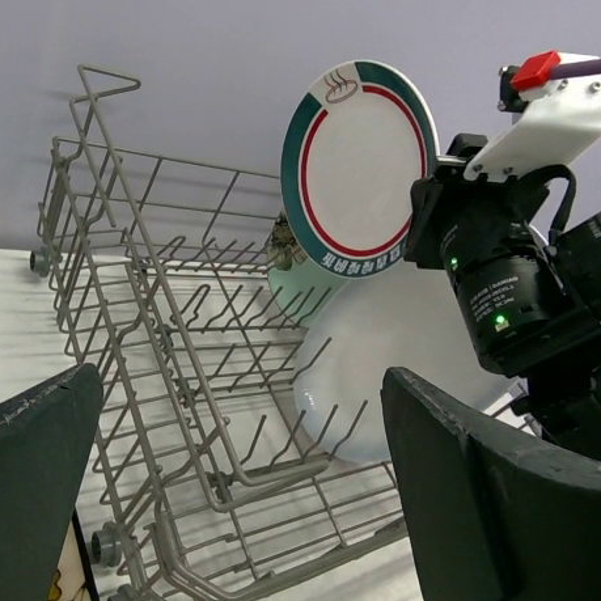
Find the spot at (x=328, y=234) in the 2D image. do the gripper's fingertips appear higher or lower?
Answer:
Lower.
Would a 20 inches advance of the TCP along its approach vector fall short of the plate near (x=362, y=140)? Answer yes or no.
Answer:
No.
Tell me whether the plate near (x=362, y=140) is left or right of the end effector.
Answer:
Right.
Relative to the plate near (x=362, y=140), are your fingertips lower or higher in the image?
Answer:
Lower.
